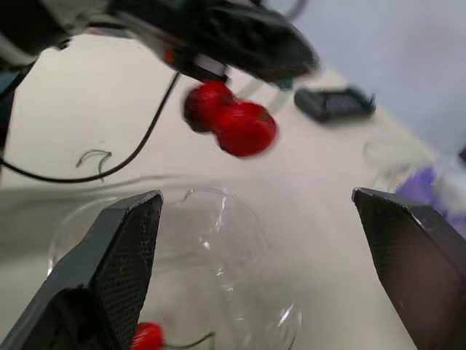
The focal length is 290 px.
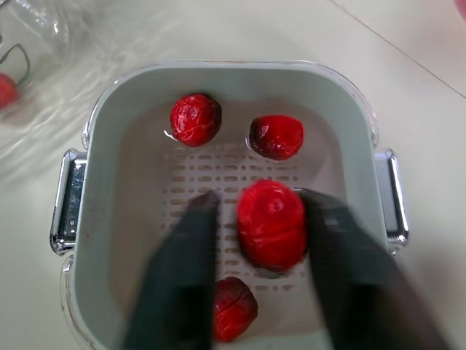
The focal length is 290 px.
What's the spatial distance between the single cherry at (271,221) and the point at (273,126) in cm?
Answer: I'd say 8.4 cm.
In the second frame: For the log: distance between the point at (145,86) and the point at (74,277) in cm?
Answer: Straight line: 9.1 cm.
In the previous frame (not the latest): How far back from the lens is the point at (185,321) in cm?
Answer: Its depth is about 23.7 cm.
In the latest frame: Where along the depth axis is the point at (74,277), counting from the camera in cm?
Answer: Maybe 11.5 cm.
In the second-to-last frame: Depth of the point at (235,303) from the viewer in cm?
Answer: Estimated at 25.8 cm.
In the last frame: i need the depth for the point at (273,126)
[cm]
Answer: Maybe 15.3 cm.
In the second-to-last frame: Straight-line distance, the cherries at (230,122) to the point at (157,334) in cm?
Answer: They're about 17.8 cm apart.
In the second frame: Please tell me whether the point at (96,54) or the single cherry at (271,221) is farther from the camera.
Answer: That would be the point at (96,54).
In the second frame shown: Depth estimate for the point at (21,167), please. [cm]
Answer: Approximately 20.8 cm.
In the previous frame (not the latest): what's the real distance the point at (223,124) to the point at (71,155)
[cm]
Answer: 27.8 cm or so.
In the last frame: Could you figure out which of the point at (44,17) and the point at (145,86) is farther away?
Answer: It's the point at (44,17).
